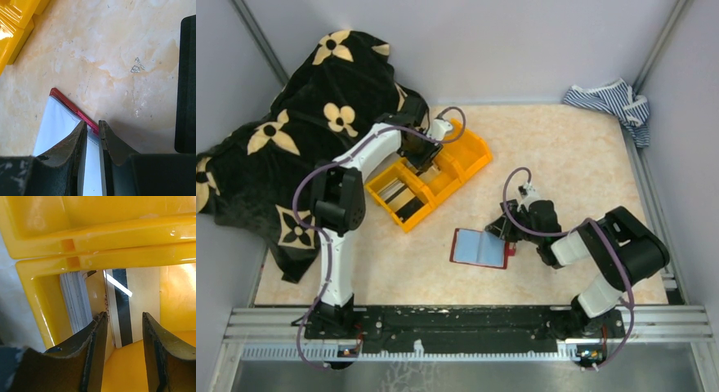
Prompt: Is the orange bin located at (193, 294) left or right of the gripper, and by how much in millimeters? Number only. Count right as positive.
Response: 69

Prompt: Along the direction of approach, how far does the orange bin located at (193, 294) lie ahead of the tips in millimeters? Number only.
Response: 32

